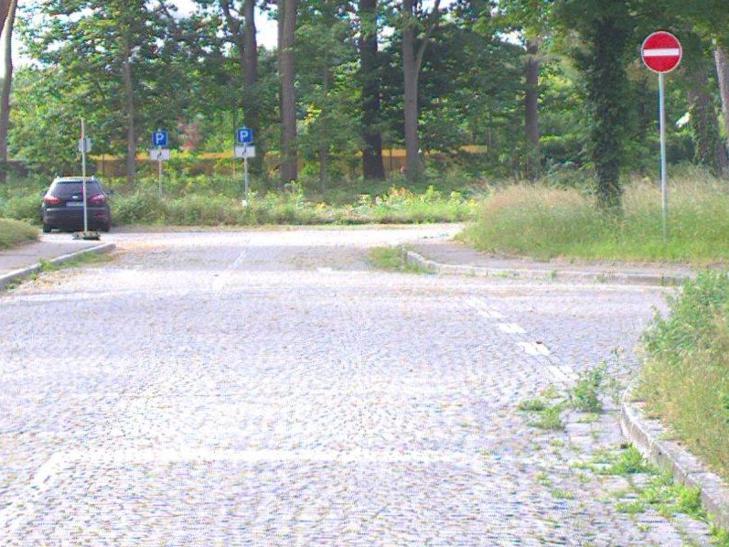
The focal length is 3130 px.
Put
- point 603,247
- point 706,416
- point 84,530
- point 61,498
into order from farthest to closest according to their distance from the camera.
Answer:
point 603,247 → point 706,416 → point 61,498 → point 84,530

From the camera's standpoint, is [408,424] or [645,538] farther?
[408,424]

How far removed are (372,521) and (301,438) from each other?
4.00 metres

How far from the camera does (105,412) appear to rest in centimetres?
1928

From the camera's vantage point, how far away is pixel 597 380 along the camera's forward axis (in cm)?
2181

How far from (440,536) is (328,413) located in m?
6.21

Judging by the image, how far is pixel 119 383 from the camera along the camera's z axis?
21773 millimetres

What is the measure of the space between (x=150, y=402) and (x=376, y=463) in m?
4.27

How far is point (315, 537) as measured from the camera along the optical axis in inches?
506

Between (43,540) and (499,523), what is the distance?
2.10m

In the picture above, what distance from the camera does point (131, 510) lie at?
13.8 meters

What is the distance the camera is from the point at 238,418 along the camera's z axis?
61.2 ft

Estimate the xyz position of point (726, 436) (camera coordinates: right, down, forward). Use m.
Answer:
(1.81, 0.81, 15.68)

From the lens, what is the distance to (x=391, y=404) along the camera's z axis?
19.7 metres

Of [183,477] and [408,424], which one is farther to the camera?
[408,424]

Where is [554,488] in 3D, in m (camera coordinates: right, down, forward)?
(0.91, 1.02, 15.06)

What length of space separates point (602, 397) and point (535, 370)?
3.34m

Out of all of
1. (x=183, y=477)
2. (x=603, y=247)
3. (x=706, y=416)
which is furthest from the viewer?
(x=603, y=247)

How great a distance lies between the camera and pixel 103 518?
13.4m

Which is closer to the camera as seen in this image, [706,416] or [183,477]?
[183,477]

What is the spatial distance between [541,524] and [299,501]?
1266mm

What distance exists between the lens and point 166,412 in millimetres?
19304

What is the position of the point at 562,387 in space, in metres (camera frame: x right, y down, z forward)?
(1.34, 0.77, 21.19)
